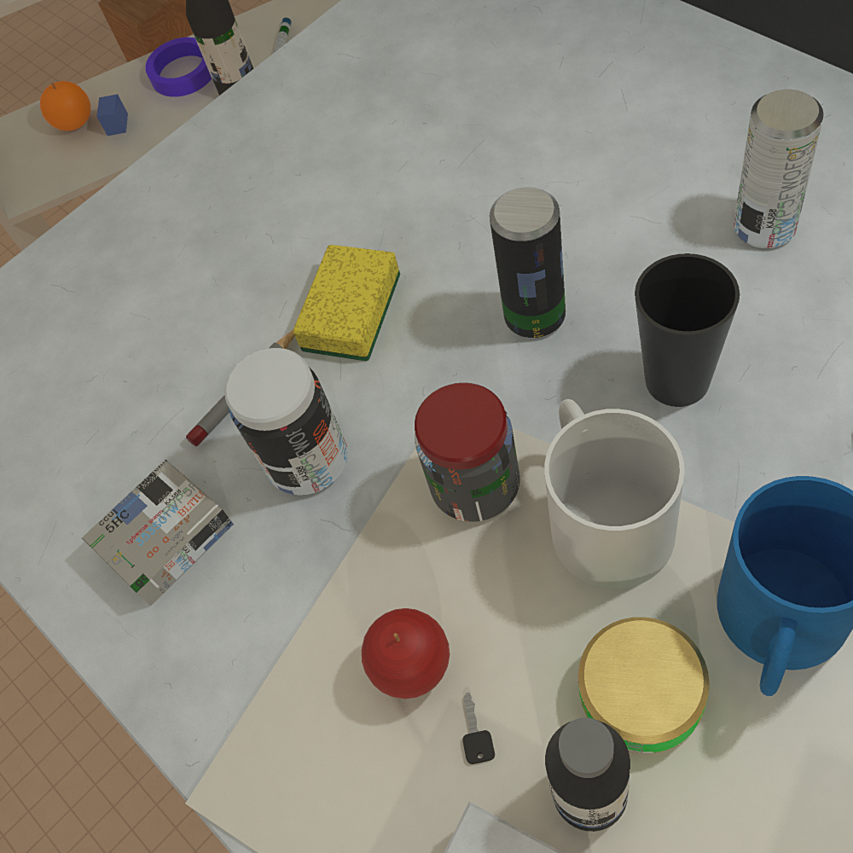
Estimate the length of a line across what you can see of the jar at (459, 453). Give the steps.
Physical size: about 6.9 cm
Edge pixels: (420, 463), (514, 440)
Size in pixels = sqrt((514 - 420)^2 + (463 - 440)^2) = 97 px
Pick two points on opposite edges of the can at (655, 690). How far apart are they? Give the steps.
Physical size: about 8.6 cm
Edge pixels: (591, 639), (698, 724)
Size in pixels = sqrt((698 - 591)^2 + (724 - 639)^2) = 137 px
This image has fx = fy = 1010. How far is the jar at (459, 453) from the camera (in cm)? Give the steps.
Depth = focal length * physical size / size in pixels = 1010 * 6.9 / 97 = 71.8 cm
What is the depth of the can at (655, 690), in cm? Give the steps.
Depth = focal length * physical size / size in pixels = 1010 * 8.6 / 137 = 63.4 cm
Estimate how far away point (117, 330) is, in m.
0.939
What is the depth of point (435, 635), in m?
0.689
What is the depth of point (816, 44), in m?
0.966
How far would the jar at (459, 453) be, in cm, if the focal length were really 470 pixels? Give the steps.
Depth = focal length * physical size / size in pixels = 470 * 6.9 / 97 = 33.4 cm
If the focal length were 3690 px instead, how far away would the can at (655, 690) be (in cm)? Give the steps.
Depth = focal length * physical size / size in pixels = 3690 * 8.6 / 137 = 231.6 cm
